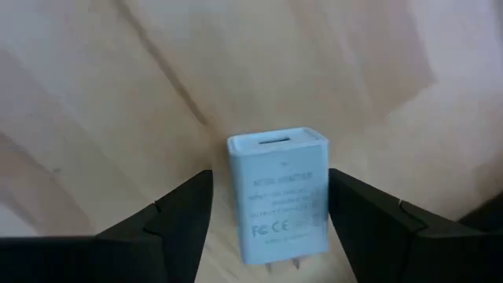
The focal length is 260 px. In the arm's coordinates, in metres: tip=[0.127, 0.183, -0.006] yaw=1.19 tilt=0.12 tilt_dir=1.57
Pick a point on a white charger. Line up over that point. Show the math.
White charger: at (280, 196)
Where the gripper would land: (274, 183)
Offset right in the picture ≈ -0.002 m
Offset up in the picture ≈ 0.006 m (measured parallel to the ground, though from here the point appears below the landing spot)
Picture right, in the arm's axes = (cos(yaw), sin(yaw)) = (cos(1.19), sin(1.19)) = (0.372, 0.928)
Picture up, in the arm's axes = (-sin(yaw), cos(yaw)) = (-0.928, 0.372)
Move = offset right × picture right + offset up × picture up = -0.002 × (0.372, 0.928) + 0.006 × (-0.928, 0.372) = (-0.006, 0.000) m
Target = tip + move = (0.127, 0.183) + (-0.006, 0.000) = (0.121, 0.183) m
Length of the move = √((-0.006)² + 0.000²) = 0.006 m
Lined up before the move (within 0.02 m)? 0.006 < 0.02, so yes
